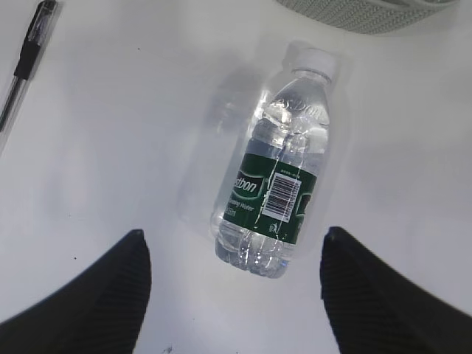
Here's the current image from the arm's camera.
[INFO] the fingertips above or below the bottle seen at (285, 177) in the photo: below
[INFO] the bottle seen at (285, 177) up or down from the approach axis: down
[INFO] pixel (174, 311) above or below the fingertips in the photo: below
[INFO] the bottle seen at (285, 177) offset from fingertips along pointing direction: 13.0 centimeters
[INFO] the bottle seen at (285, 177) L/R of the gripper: right
